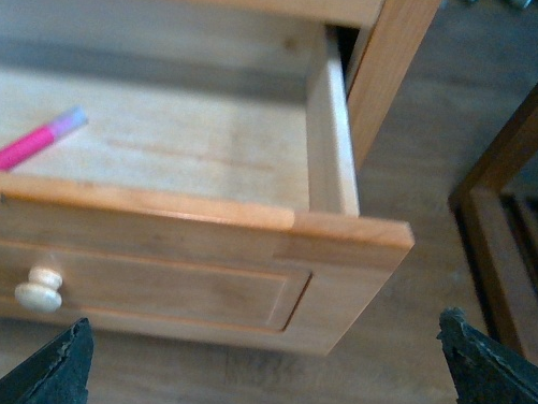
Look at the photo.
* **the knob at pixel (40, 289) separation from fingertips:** 16.6 centimetres.
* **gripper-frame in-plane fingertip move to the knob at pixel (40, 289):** Left by 10.8 centimetres; down by 7.0 centimetres.
